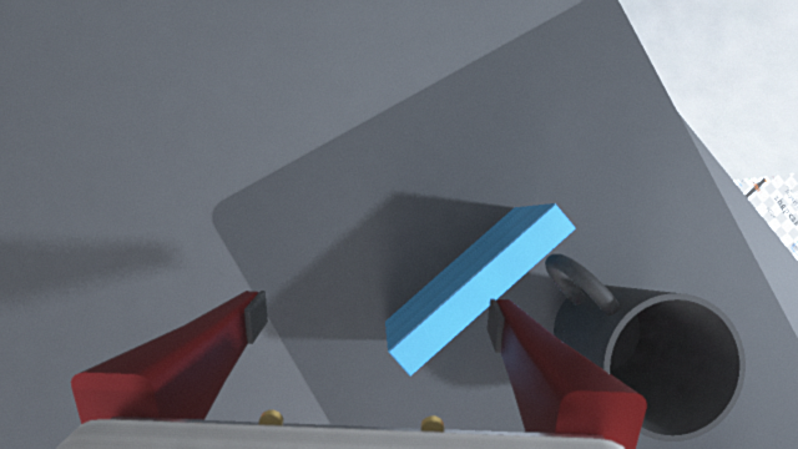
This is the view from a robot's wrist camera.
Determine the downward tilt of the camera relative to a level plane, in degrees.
~87°
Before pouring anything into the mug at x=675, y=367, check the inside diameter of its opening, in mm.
~73 millimeters
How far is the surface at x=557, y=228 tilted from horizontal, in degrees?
~0°
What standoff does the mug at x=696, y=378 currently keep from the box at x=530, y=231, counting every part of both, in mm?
~11 millimeters
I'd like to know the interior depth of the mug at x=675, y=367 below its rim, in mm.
~67 millimeters
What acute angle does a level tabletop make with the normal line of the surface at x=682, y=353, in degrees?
~6°
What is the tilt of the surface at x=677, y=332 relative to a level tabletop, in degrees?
~84°
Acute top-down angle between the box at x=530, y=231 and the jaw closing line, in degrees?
~43°
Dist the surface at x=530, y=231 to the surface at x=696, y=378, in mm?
~138 millimeters
